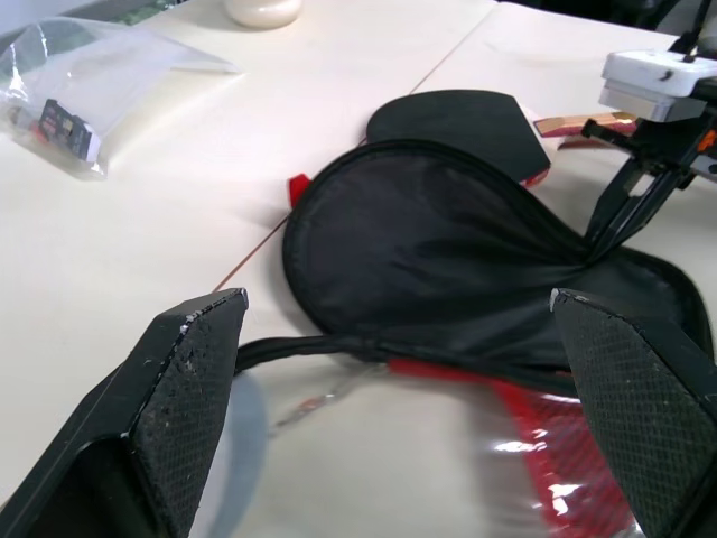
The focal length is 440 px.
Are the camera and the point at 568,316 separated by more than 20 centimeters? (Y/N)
N

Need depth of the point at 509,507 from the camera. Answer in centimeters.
19.6 centimeters

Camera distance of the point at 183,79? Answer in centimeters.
45.4 centimeters

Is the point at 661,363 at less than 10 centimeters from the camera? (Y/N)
Y

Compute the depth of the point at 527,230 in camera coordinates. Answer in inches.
11.6 inches

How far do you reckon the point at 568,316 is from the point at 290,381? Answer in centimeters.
17.0 centimeters

